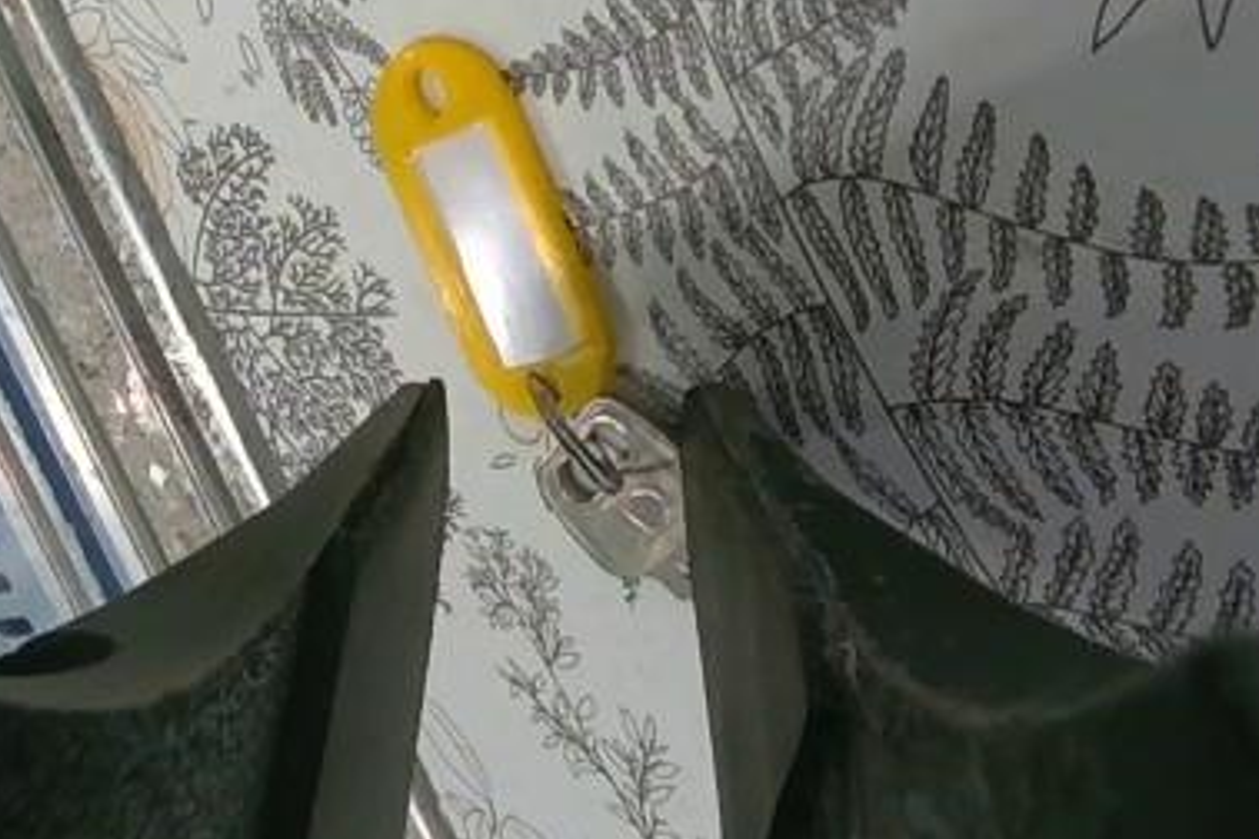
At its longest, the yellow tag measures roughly 0.05 metres.
